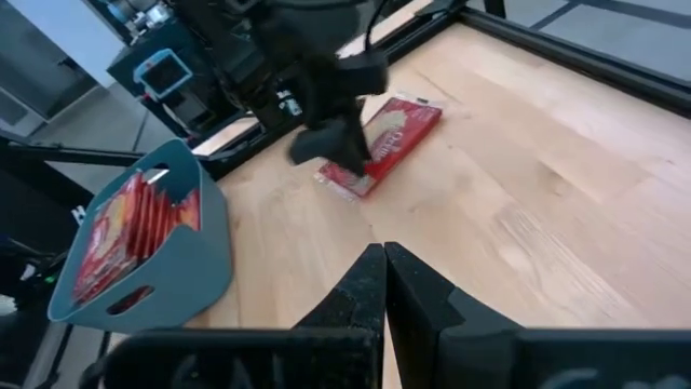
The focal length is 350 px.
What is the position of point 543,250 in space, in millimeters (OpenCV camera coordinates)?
(168, 45, 297)

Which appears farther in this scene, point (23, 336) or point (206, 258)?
point (23, 336)

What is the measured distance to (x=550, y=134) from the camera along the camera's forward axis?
0.365 m

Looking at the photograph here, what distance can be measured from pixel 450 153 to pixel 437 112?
6.9 cm

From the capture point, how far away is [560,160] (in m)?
0.341

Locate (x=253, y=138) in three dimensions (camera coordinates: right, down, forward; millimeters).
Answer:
(-172, -107, 643)

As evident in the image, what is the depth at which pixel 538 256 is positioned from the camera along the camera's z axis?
296 millimetres

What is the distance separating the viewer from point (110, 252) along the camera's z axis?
0.415 metres

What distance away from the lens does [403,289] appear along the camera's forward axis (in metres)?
0.078

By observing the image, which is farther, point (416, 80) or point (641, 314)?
point (416, 80)

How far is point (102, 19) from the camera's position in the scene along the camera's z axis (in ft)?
12.855

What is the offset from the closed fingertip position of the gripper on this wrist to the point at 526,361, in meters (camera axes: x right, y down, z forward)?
(0.008, -0.002, -0.073)

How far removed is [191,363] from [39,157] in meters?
0.684

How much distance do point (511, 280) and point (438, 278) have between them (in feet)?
0.824

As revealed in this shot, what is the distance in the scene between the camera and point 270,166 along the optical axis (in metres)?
0.594

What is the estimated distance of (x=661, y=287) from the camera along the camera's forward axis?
24.3cm

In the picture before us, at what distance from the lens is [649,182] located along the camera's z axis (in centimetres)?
29.0

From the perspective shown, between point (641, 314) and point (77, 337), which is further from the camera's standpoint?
point (77, 337)

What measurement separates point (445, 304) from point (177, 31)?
2.669 meters

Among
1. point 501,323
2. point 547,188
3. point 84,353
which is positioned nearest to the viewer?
point 501,323

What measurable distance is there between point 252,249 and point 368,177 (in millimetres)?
189

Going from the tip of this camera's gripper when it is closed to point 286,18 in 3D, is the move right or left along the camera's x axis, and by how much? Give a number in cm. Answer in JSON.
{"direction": "left", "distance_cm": 6.0}

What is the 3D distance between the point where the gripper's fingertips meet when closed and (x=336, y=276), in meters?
0.285

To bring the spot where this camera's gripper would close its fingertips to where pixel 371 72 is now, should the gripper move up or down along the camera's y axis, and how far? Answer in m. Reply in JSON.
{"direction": "up", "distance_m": 0.144}

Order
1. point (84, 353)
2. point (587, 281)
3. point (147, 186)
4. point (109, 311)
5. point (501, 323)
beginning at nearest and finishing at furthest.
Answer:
point (501, 323) < point (587, 281) < point (109, 311) < point (147, 186) < point (84, 353)

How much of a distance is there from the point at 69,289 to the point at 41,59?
16.980 ft

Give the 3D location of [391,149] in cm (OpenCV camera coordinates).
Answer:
(5.7, -6.1, 45.2)
